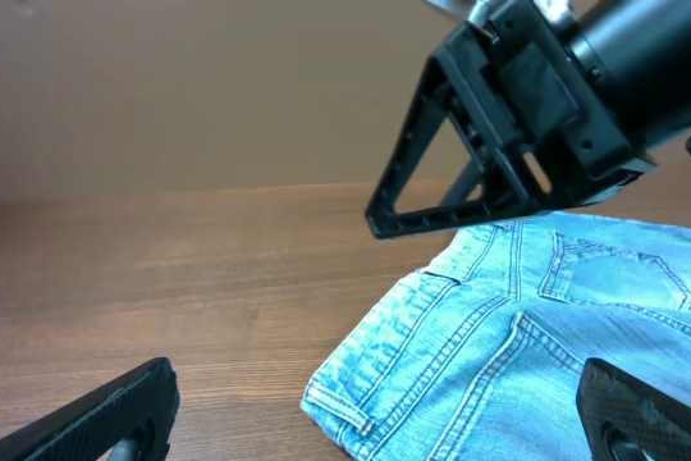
1. Determine how far the end effector tips are from the denim. Measure in centimetres.
about 33.7 cm
